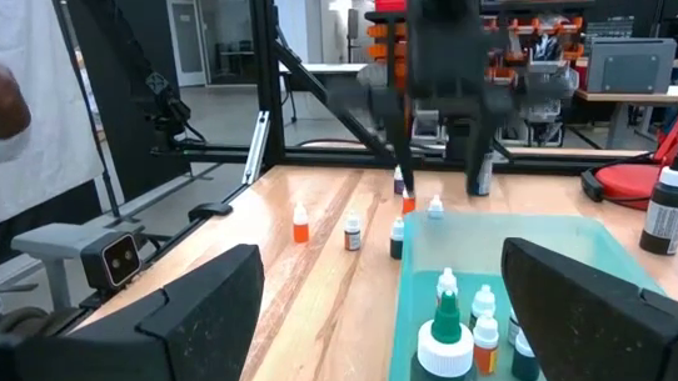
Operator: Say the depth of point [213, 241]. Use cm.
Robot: Depth: 51.3 centimetres.
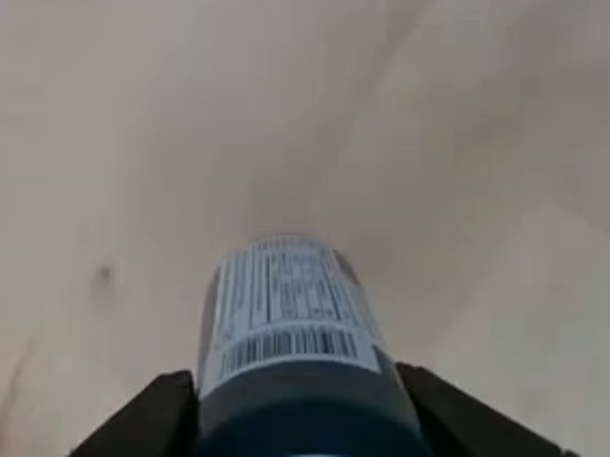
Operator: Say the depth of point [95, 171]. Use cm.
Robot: Depth: 17.5 centimetres.
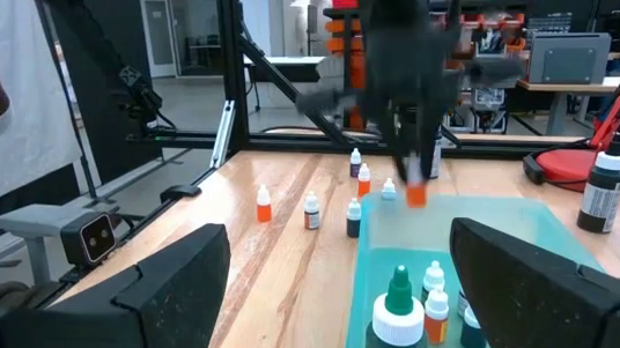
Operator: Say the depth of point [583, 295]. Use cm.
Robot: Depth: 6.4 centimetres.
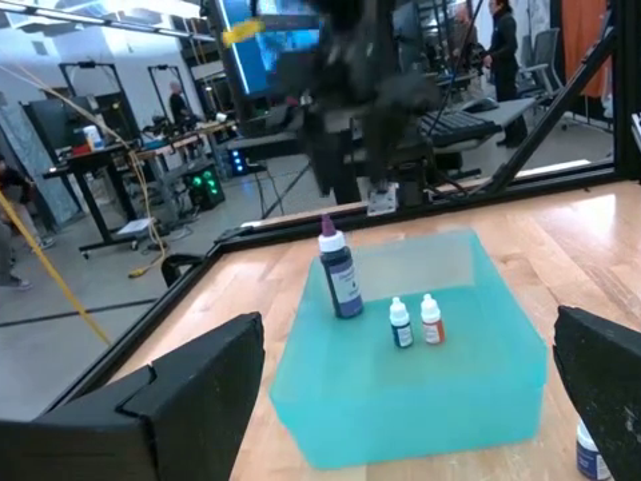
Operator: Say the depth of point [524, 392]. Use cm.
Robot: Depth: 25.7 centimetres.
